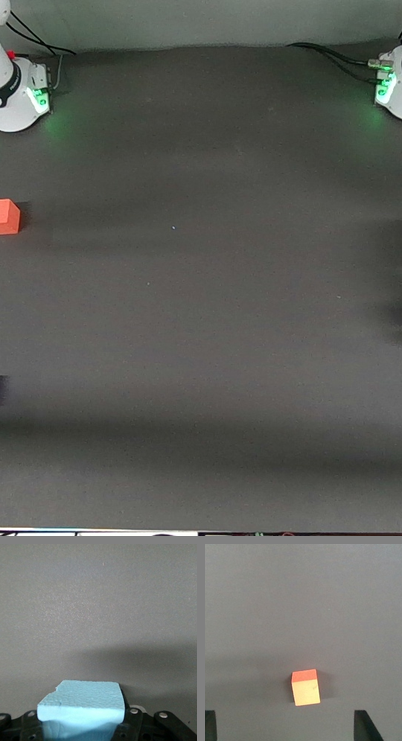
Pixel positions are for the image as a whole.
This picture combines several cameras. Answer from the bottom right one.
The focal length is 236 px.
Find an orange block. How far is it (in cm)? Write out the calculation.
Position in the image: (306, 689)
Edges: (303, 670), (307, 704)
Apparent size = sqrt((307 - 303)^2 + (704 - 670)^2) = 34 px
Physical size: about 8.2 cm
Distance = focal length * physical size / apparent size = 236 * 8.2 / 34 = 56.9 cm
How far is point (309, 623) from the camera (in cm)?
57.1
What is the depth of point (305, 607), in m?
0.56
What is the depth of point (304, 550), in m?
0.53
